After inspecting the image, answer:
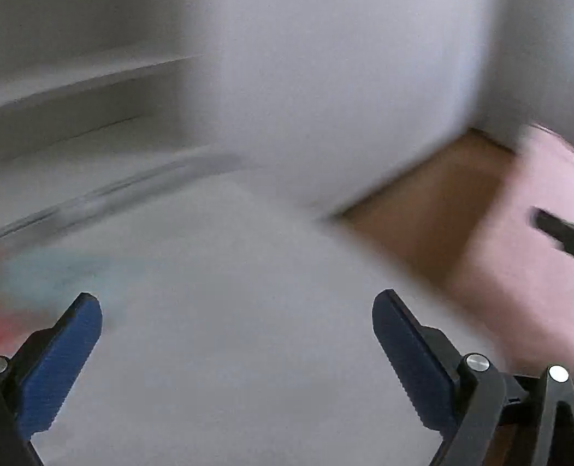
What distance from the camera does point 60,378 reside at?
6.9 cm

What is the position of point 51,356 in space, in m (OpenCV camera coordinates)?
(-0.058, 0.034, 0.066)

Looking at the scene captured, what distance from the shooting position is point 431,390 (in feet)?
0.247

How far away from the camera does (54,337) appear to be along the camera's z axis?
2.80 inches

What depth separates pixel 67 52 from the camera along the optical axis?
1.030ft

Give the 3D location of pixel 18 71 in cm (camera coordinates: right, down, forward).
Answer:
(-32.4, -19.6, 27.7)

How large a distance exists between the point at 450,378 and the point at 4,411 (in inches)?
3.91

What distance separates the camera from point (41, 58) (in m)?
0.291

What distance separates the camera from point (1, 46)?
0.791 feet

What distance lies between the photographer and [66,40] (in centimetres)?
30.3

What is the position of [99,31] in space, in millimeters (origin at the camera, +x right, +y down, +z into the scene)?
(-236, -261, 327)

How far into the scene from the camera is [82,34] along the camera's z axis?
0.314 m

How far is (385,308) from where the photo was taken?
4.23 inches
